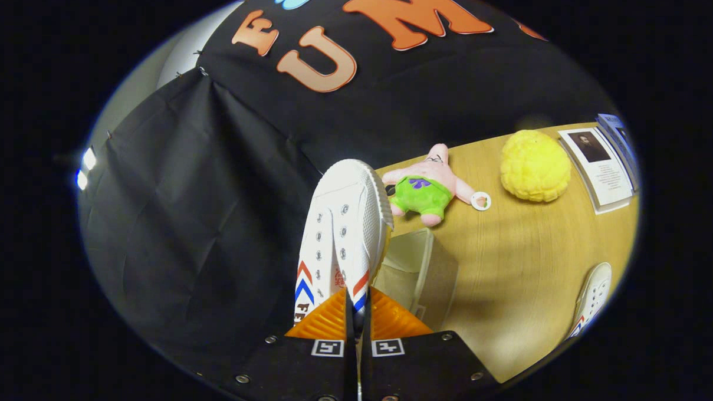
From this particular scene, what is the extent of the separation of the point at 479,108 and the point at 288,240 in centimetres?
99.2

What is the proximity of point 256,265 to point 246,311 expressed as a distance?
10.93 inches

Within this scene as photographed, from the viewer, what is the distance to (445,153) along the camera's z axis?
0.499 metres

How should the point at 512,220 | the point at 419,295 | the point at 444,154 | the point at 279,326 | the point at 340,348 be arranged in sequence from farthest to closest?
1. the point at 279,326
2. the point at 444,154
3. the point at 512,220
4. the point at 419,295
5. the point at 340,348

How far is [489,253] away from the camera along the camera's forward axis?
291 millimetres

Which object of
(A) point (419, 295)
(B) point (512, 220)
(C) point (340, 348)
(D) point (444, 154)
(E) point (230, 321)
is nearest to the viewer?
(C) point (340, 348)

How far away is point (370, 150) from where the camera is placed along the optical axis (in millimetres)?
860

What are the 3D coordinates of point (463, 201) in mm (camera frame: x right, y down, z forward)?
(257, 2, 416)

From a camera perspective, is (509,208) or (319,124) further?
(319,124)

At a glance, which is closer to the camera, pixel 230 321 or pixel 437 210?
pixel 437 210

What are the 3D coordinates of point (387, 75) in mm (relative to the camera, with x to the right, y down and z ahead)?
(101, -479, 507)

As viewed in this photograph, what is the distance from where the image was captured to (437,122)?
59.6 centimetres

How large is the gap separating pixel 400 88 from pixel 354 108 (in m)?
0.219

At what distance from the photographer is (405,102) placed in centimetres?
58.4

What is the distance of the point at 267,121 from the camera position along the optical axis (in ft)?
2.725

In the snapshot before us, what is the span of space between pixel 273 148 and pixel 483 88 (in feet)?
3.004

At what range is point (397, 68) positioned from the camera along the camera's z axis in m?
0.467

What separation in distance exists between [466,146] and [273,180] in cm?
83.0

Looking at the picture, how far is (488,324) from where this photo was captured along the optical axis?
19.1 cm

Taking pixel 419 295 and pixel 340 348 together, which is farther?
pixel 419 295

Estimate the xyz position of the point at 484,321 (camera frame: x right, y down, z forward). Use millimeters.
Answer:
(211, 224, 202)

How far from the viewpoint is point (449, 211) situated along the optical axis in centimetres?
42.8

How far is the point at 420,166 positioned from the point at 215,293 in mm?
985
